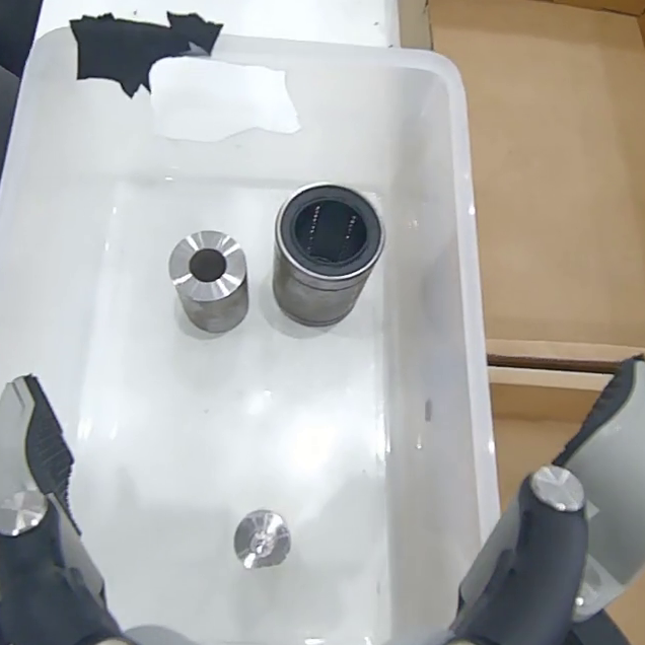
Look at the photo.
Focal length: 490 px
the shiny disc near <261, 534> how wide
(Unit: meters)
Approx. 0.025 m.

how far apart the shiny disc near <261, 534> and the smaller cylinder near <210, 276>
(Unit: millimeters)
Approx. 128 mm.

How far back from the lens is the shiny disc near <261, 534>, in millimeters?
Approx. 209 mm.

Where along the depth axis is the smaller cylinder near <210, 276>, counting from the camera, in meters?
Approx. 0.249 m.

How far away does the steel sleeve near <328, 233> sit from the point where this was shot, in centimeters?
Approx. 25.0 cm.

